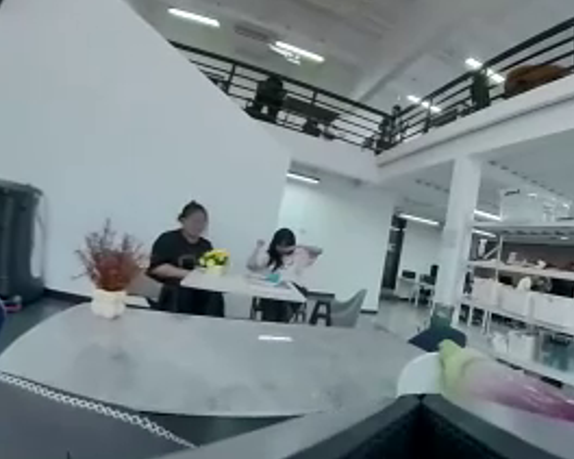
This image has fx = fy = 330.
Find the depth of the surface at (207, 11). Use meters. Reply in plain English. Approximately 7.55 m.
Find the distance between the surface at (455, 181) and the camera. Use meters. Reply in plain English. About 3.43 m from the camera.
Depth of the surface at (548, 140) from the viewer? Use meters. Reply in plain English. That's 2.26 m.
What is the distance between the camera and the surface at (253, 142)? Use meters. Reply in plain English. Roughly 3.89 m from the viewpoint.
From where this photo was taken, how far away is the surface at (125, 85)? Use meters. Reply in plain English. It's 3.67 m away.
